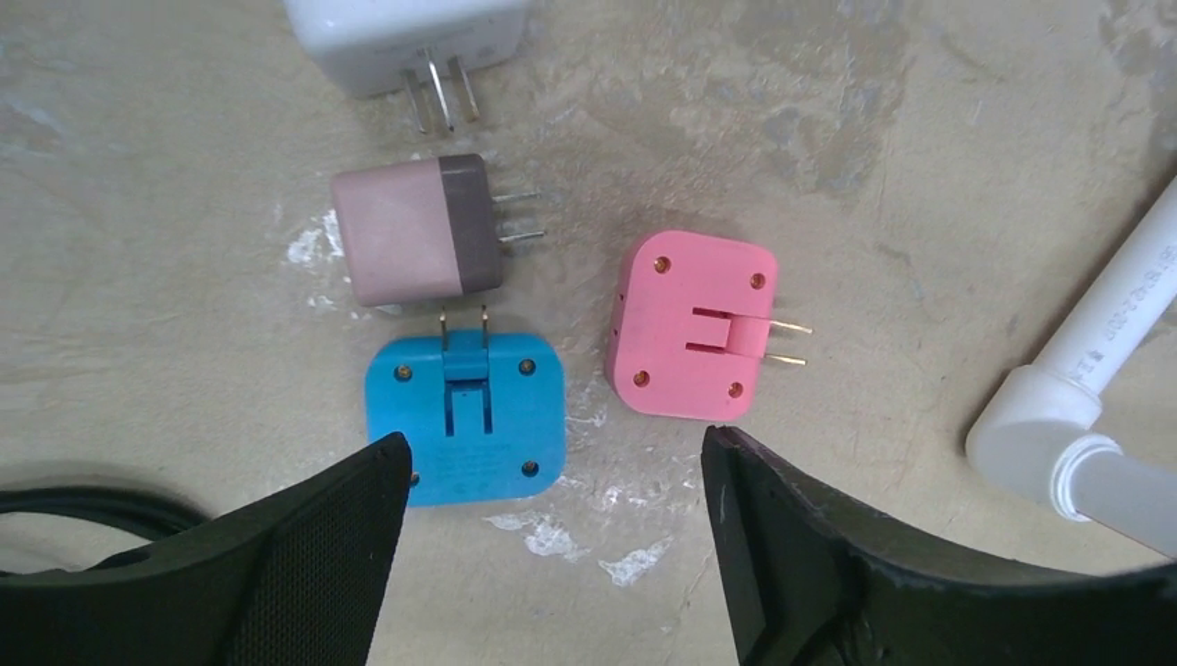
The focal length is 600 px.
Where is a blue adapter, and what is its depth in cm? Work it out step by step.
Pixel: (464, 389)
Edge pixels: (366, 415), (564, 397)
Size in the image = √((564 − 366)² + (415 − 397)²) = 199 px
Real size ≈ 6.4 cm
Depth = focal length × real size ÷ size in the image = 600 × 6.4 ÷ 199 = 19.3 cm
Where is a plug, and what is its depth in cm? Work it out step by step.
Pixel: (414, 207)
Edge pixels: (429, 159), (449, 295)
Size in the image = √((449 − 429)² + (295 − 159)²) = 137 px
Real size ≈ 4.0 cm
Depth = focal length × real size ÷ size in the image = 600 × 4.0 ÷ 137 = 17.5 cm
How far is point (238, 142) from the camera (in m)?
0.183
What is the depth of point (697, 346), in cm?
21.3
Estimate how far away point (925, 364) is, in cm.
25.0
